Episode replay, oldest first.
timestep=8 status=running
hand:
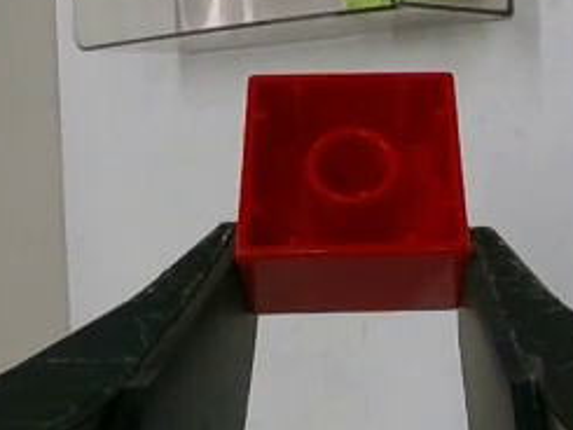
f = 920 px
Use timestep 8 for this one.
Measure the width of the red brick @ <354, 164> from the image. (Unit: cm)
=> 3.1 centimeters
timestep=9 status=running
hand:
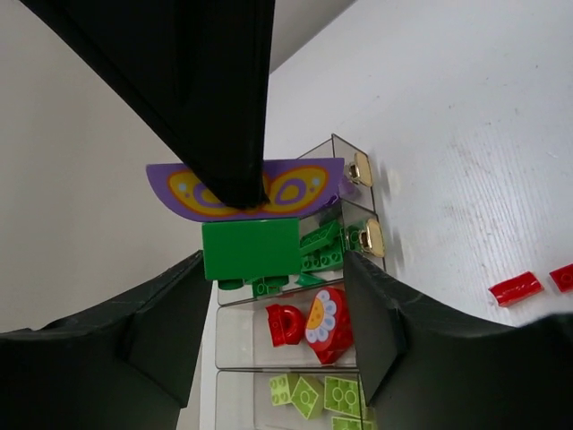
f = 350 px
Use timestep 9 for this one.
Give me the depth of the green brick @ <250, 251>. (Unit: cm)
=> 11.3 centimeters
